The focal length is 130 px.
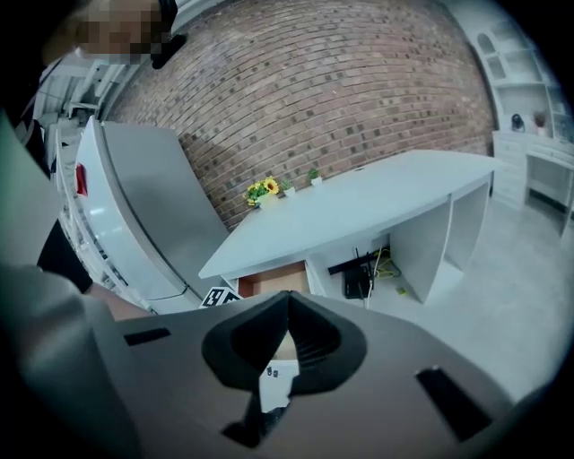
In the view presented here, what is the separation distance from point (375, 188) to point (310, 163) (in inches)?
18.17

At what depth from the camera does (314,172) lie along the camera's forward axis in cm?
69.5

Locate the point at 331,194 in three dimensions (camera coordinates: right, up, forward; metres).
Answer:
(0.164, 0.129, 0.507)

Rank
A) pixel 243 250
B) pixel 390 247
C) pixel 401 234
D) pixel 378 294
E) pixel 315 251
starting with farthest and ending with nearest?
pixel 390 247
pixel 378 294
pixel 401 234
pixel 243 250
pixel 315 251

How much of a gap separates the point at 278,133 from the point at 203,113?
1.673ft

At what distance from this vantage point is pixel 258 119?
639 millimetres

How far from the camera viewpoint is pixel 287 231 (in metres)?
0.387

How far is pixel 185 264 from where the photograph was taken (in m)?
0.478

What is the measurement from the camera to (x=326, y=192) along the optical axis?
1.808 feet

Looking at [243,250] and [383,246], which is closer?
[243,250]

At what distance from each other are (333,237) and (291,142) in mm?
659

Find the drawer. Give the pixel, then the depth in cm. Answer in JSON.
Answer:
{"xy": [274, 280], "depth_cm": 53.9}

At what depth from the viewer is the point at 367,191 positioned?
0.395m

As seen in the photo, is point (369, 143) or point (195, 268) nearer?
point (195, 268)

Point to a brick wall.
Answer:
(341, 98)

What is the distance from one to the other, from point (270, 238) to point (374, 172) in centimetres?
54.0

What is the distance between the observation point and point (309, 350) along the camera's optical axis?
0.073 metres

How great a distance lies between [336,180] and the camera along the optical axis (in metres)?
0.661

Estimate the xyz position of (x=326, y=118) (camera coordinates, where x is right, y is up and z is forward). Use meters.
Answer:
(0.211, 0.608, 0.625)
